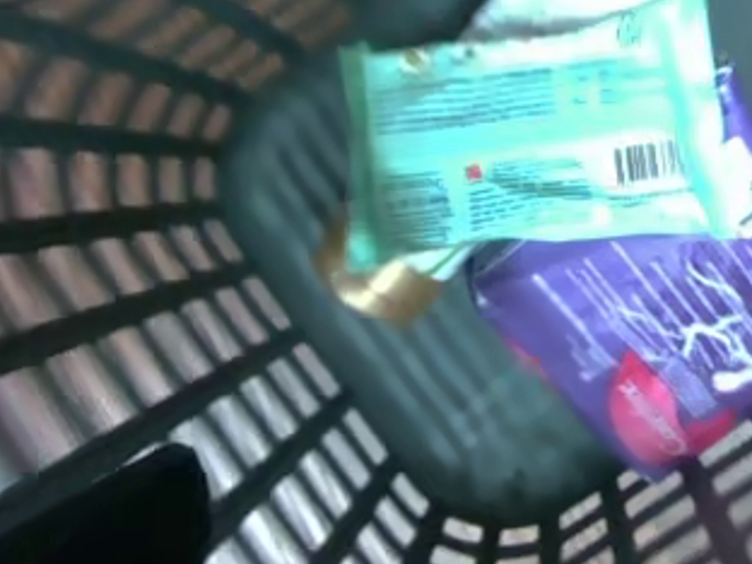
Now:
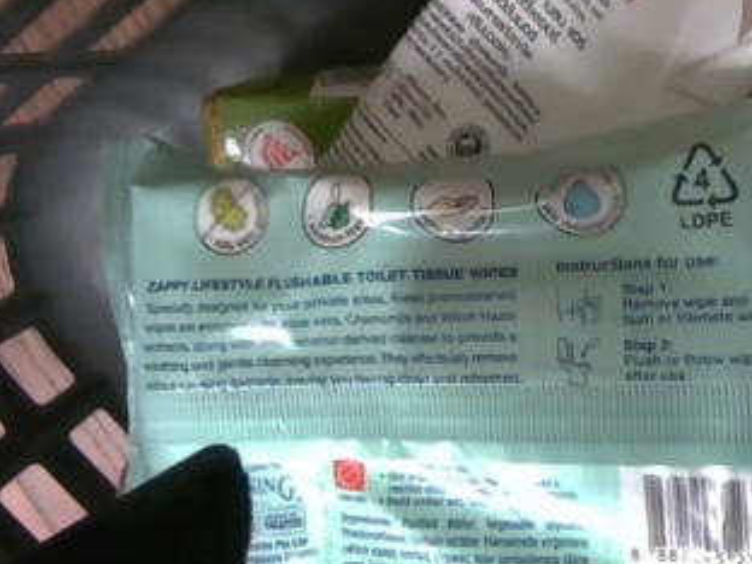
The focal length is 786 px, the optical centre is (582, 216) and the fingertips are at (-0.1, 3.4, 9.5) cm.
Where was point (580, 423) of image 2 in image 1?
[583, 127]
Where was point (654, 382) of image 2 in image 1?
[614, 105]
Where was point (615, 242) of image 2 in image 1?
[592, 55]
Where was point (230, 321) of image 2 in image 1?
[416, 102]
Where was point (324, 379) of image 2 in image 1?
[463, 124]
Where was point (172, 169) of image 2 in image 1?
[386, 46]
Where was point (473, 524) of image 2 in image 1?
[535, 184]
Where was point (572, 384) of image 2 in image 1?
[578, 110]
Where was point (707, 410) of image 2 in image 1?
[637, 114]
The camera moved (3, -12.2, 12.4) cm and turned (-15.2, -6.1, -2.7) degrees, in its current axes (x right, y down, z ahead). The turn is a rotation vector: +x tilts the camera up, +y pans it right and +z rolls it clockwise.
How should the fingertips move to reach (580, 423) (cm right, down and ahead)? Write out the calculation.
In image 1: (583, 127)
Lens distortion: small
Corrected for the turn = (583, 127) rotated by (15.2, 6.1, 2.7) degrees = (680, -95)
Parallax in y = -95 − 423 = -518 px
Pixels from centre = -95 − 216 = -311 px
Depth = (focal length × move down − pixels from centre × move ahead) ÷ parallax = (786 × (-12.2) − (-311) × 12.4) ÷ (-518) = (-9589.2 − (-3856.4)) ÷ (-518) = -5732.8 ÷ (-518) = 11.1 cm
Right of the camera = (x − centre x) × depth ÷ focal length = (580 − 582) × 11.1 ÷ 786 = 0.0 cm
Down from the camera = (y − centre y) × depth ÷ focal length = (423 − 216) × 11.1 ÷ 786 = 2.9 cm
Offset = (right, down, depth) − fingertips = (0.0, 2.9, 11.1) − (-0.1, 3.4, 9.5) = (0.1, -0.5, 1.6) cm
If I closed now, would that point be between the fingertips? no
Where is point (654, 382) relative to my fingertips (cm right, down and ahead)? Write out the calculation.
In image 1: (614, 105)
Lens distortion: small
Corrected for the turn = (614, 105) rotated by (15.2, 6.1, 2.7) degrees = (716, -120)
Parallax in y = -120 − 382 = -502 px
Pixels from centre = -120 − 216 = -336 px
Depth = (focal length × move down − pixels from centre × move ahead) ÷ parallax = (786 × (-12.2) − (-336) × 12.4) ÷ (-502) = (-9589.2 − (-4166.4)) ÷ (-502) = -5422.8 ÷ (-502) = 10.8 cm
Right of the camera = (x − centre x) × depth ÷ focal length = (654 − 582) × 10.8 ÷ 786 = 1.0 cm
Down from the camera = (y − centre y) × depth ÷ focal length = (382 − 216) × 10.8 ÷ 786 = 2.3 cm
Offset = (right, down, depth) − fingertips = (1.0, 2.3, 10.8) − (-0.1, 3.4, 9.5) = (1.1, -1.1, 1.3) cm
If I closed now, would that point be between the fingertips? no
